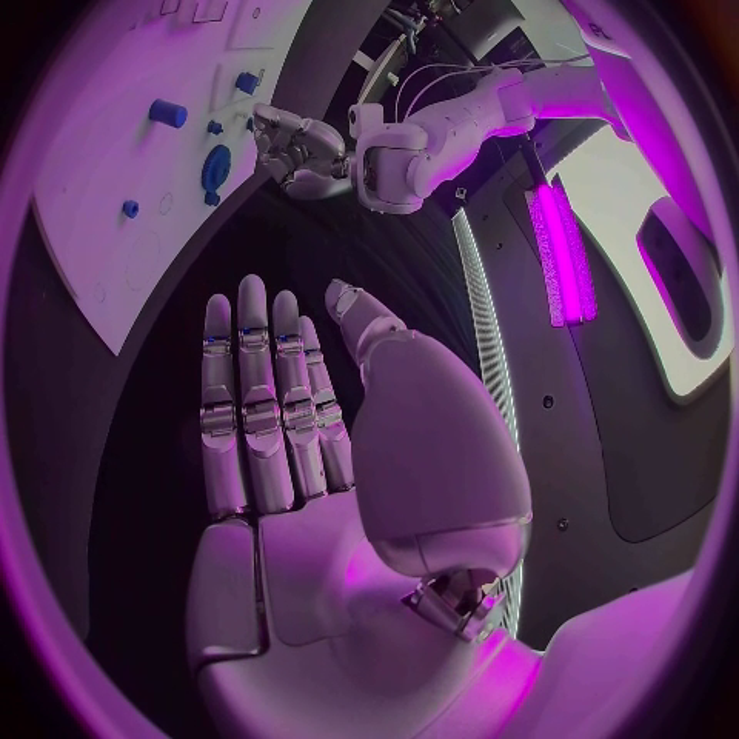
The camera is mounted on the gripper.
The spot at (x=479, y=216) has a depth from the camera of 210.8 centimetres.
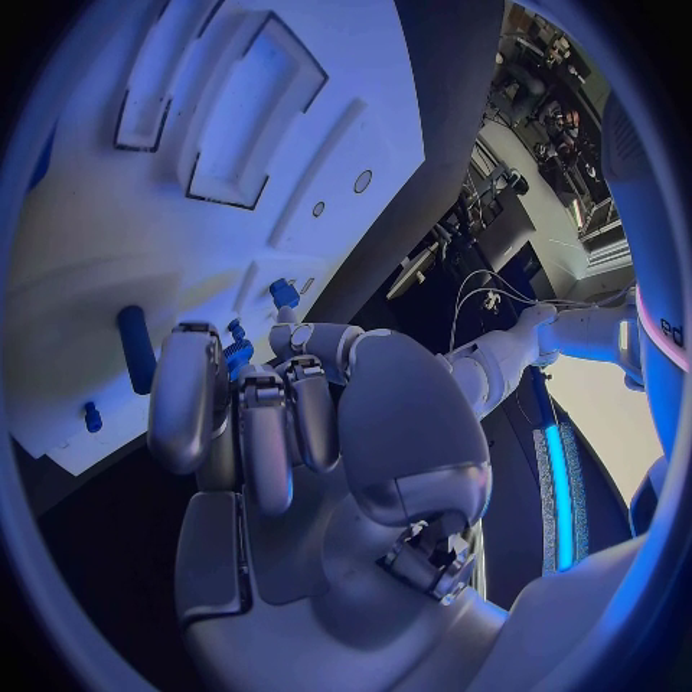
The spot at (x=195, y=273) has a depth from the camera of 10.7 centimetres.
